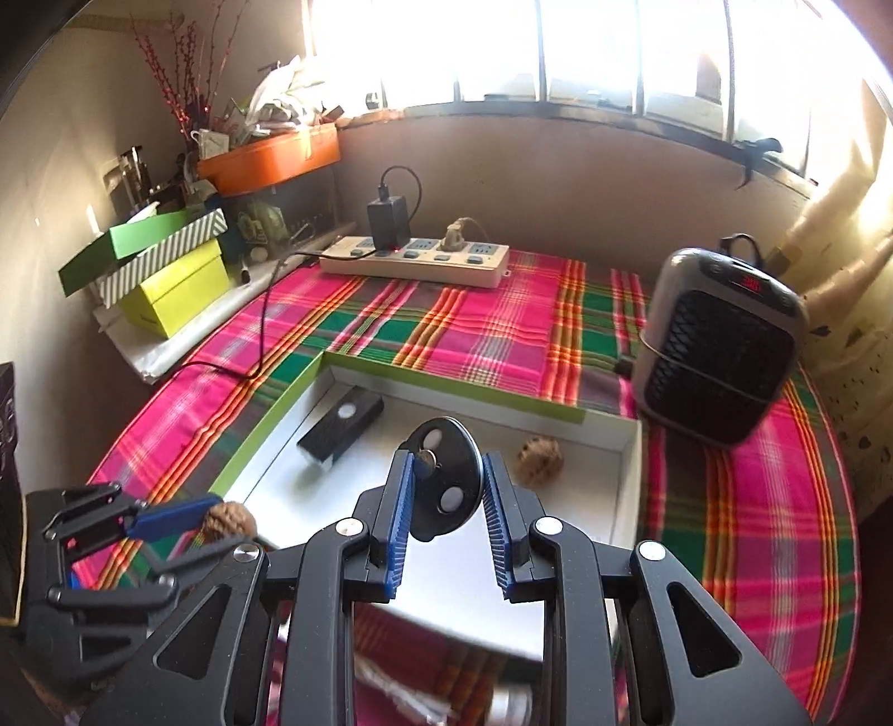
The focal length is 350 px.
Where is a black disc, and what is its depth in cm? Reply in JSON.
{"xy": [447, 497], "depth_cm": 11.2}
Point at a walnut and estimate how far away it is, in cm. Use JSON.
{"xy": [227, 517], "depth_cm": 12.7}
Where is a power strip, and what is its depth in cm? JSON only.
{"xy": [479, 266], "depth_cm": 37.2}
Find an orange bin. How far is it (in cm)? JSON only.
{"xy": [258, 165], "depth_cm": 39.5}
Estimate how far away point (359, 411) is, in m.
0.23
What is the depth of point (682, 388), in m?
0.19
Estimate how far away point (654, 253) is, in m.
0.41
